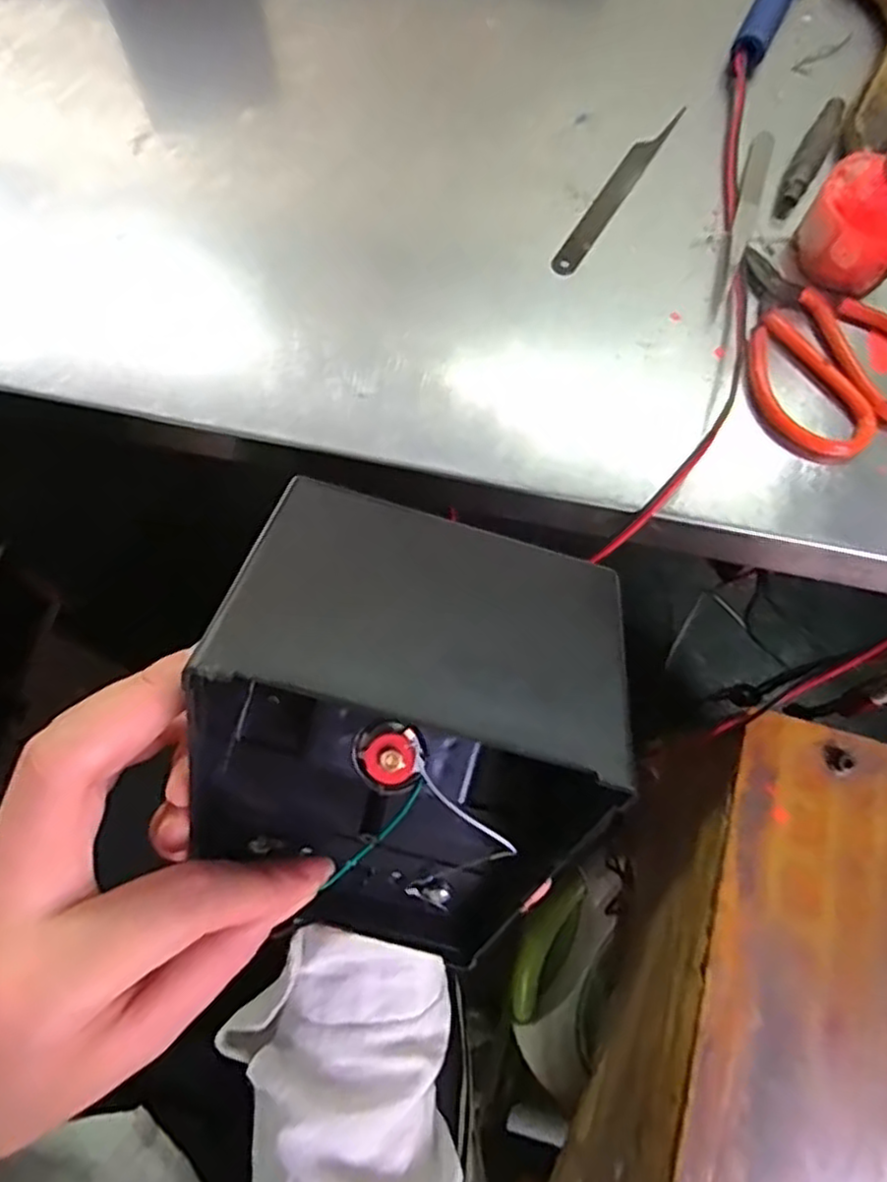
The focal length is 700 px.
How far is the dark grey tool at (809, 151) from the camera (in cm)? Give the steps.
Edges: (843, 100), (774, 218)
True size across the view ≈ 6.6 cm
Apparent size = √((843 - 774)² + (218 - 100)²) = 137 px
Depth = focal length · true size / apparent size = 700 · 6.6 / 137 = 33.7 cm
